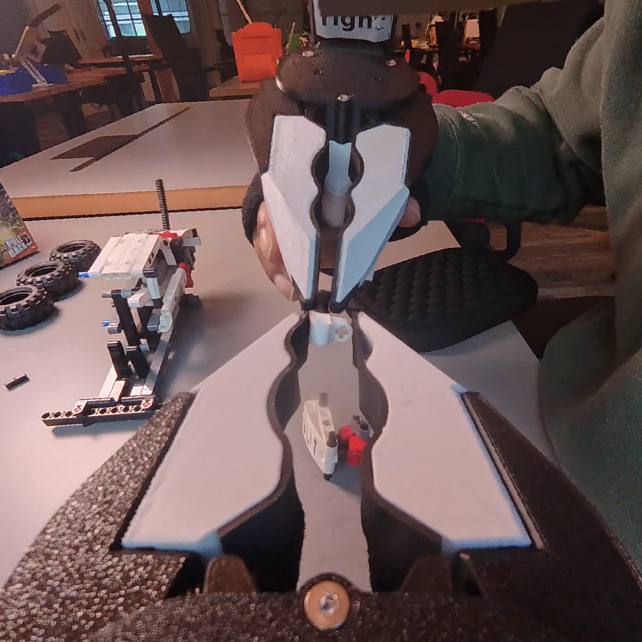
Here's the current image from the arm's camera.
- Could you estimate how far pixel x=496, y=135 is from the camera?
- Around 32.3 cm.
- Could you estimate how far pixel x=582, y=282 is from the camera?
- Around 169.6 cm.
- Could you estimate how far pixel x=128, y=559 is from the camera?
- Around 5.9 cm.
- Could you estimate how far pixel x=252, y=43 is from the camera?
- Around 278.7 cm.
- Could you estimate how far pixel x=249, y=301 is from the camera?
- Around 41.7 cm.
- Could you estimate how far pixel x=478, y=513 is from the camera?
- Around 6.4 cm.
